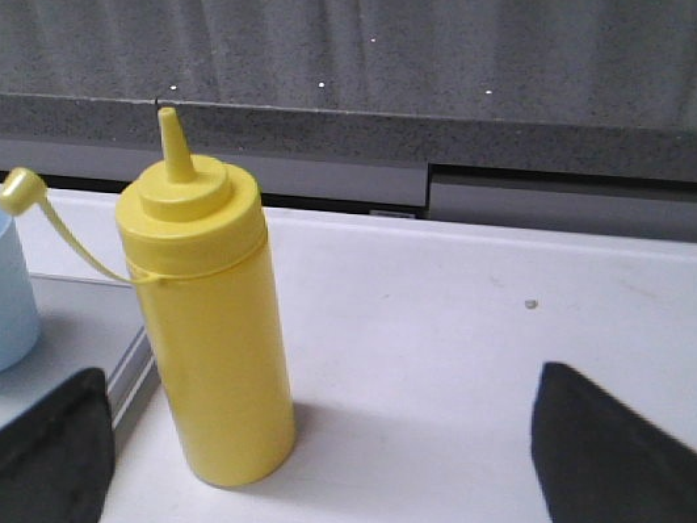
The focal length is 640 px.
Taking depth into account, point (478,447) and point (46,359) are twenty-five centimetres apart.
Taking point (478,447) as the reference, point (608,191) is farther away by fifteen centimetres.
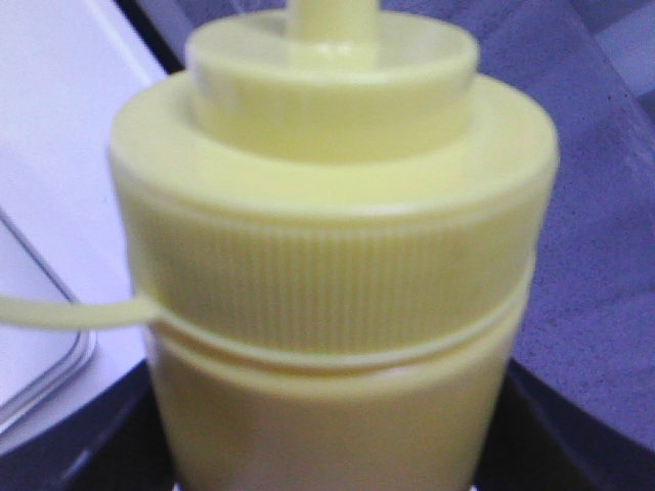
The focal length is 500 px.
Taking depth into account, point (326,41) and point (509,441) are seven centimetres apart.
